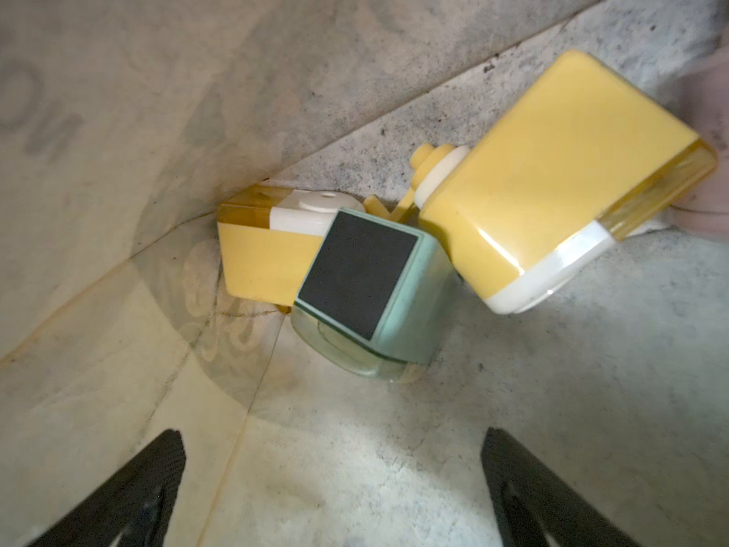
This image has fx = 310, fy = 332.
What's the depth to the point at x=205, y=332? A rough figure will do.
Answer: 17cm
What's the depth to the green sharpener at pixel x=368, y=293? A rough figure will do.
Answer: 13cm
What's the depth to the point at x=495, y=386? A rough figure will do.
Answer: 16cm
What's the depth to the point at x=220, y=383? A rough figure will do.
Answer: 17cm
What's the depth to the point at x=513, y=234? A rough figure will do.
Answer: 13cm
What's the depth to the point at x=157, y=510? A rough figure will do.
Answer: 8cm
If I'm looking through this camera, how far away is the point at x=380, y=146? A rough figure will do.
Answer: 17cm
